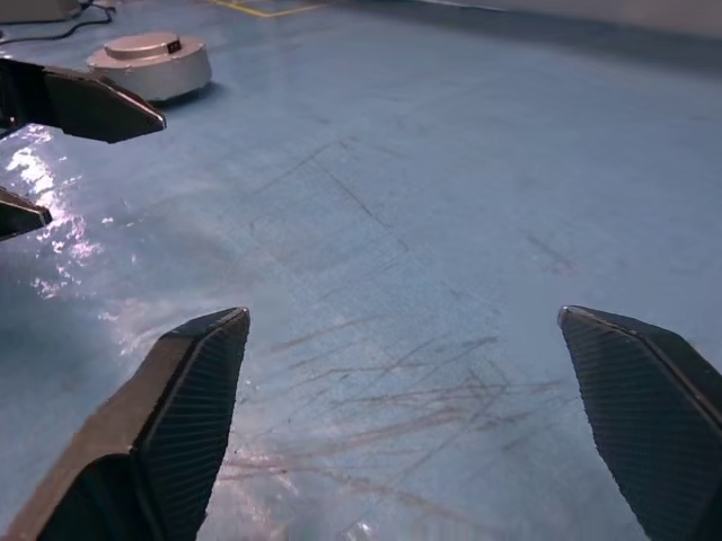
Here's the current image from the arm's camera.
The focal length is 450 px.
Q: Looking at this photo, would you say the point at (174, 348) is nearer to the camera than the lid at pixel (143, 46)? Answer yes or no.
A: Yes.
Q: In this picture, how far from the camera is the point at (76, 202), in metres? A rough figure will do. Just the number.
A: 0.25
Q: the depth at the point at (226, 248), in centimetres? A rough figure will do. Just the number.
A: 21
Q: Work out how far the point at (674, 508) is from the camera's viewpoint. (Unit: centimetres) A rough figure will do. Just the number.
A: 7
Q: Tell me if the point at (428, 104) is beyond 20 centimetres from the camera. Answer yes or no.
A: Yes.
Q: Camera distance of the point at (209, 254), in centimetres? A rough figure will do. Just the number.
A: 21
